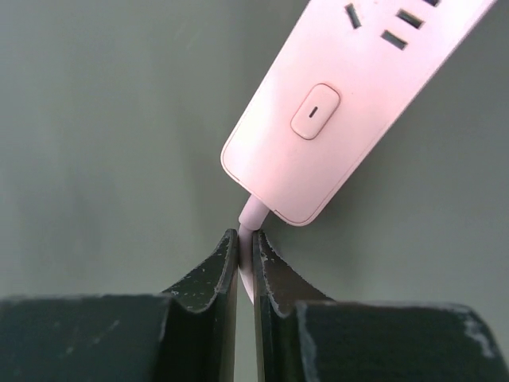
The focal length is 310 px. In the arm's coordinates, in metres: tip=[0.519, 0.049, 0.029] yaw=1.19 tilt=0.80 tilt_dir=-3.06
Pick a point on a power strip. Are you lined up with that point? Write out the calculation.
Power strip: at (355, 60)
Where the gripper would land if it went straight down: (253, 231)
Gap right in the picture ≈ 0.048 m
Gap up in the picture ≈ 0.070 m
Picture right, in the arm's axes = (cos(yaw), sin(yaw)) = (cos(1.19), sin(1.19)) = (0.372, 0.928)
Picture up, in the arm's axes = (-sin(yaw), cos(yaw)) = (-0.928, 0.372)
Move = gap right × picture right + gap up × picture up = 0.048 × (0.372, 0.928) + 0.070 × (-0.928, 0.372) = (-0.047, 0.071) m
Goal = tip + move = (0.519, 0.049) + (-0.047, 0.071) = (0.472, 0.120) m
Length of the move = √((-0.047)² + 0.071²) = 0.085 m
Lined up (within 0.02 m)? 0.085 ≥ 0.02, so no
